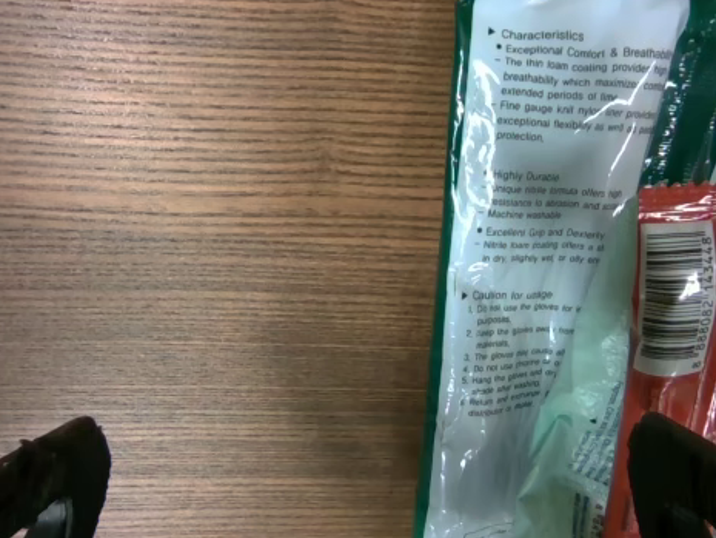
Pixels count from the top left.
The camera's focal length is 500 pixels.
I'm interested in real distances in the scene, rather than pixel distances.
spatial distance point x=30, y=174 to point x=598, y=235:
16.0 cm
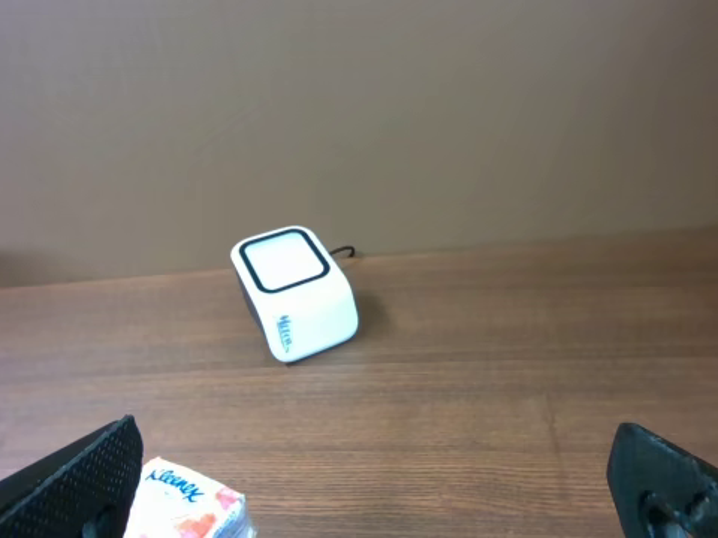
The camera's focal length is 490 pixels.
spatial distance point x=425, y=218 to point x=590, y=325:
24.8 cm
